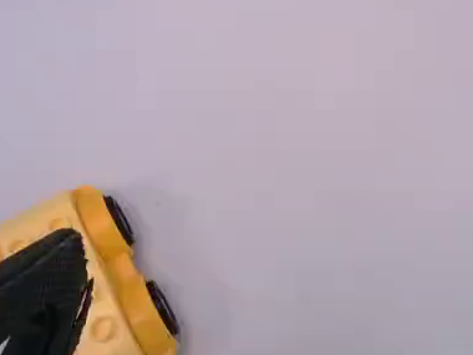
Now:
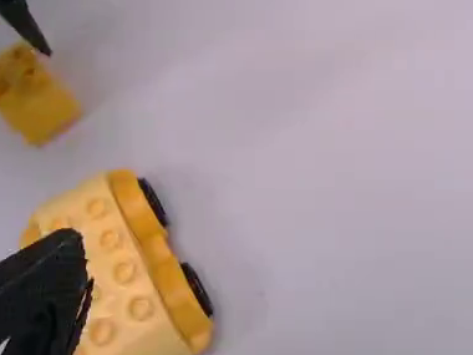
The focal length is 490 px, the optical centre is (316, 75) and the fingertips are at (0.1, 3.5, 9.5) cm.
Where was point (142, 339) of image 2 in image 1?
out of view
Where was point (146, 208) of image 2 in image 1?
[111, 226]
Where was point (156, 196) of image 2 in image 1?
[122, 213]
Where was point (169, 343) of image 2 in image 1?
out of view
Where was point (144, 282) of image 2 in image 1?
[107, 302]
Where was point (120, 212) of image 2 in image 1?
[84, 231]
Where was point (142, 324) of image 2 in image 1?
[105, 344]
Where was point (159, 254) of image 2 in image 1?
[124, 273]
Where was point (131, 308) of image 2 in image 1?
[94, 329]
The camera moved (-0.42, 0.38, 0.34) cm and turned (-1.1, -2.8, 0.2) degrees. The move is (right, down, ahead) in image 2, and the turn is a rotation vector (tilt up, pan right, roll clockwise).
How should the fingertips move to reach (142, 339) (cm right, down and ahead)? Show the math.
Match in image 1: out of view, so can't triangulate
Depth by eye: about 19.6 cm
Right of the camera = (x - centre x) * depth / focal length = (142 - 316) * 19.6 / 490 = -7.0 cm
Down from the camera = (y - centre y) * depth / focal length = (339 - 75) * 19.6 / 490 = 10.6 cm
From the fingertips = (right, down, depth) - fingertips = (-7.0, 10.6, 19.6) - (0.1, 3.5, 9.5) = (-7.1, 7.1, 10.1) cm
Between the fingers? no
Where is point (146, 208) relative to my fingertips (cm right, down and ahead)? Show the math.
Match in image 1: (111, 226)
Lens distortion: small
With the camera's turn undone = (111, 226) rotated by (1.1, 2.8, -0.2) degrees = (140, 214)
Disparity in x = 140 - 146 = -6 px, too small to triangulate
Depth by eye: about 22.6 cm
Right of the camera = (x - centre x) * depth / focal length = (146 - 316) * 22.6 / 490 = -7.8 cm
Down from the camera = (y - centre y) * depth / focal length = (208 - 75) * 22.6 / 490 = 6.1 cm
From the fingertips = (right, down, depth) - fingertips = (-7.8, 6.1, 22.6) - (0.1, 3.5, 9.5) = (-7.9, 2.6, 13.1) cm
Between the fingers? no
